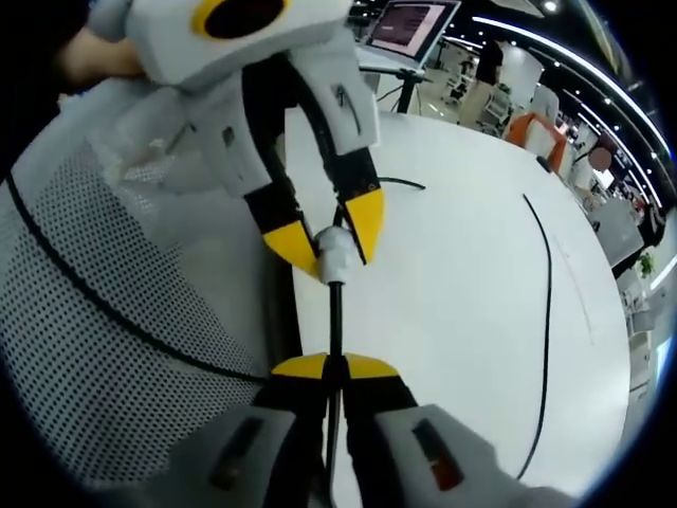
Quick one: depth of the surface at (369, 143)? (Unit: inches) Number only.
3.8
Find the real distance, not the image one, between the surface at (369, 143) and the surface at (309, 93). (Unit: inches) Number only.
1.5
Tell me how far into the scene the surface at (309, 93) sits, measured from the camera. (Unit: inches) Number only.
3.2
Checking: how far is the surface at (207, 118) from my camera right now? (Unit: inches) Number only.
2.9
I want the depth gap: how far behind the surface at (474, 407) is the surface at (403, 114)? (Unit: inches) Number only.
13.7
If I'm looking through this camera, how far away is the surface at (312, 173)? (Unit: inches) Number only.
12.5
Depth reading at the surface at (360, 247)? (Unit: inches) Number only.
5.0
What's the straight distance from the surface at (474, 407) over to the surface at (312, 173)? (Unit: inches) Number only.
14.7
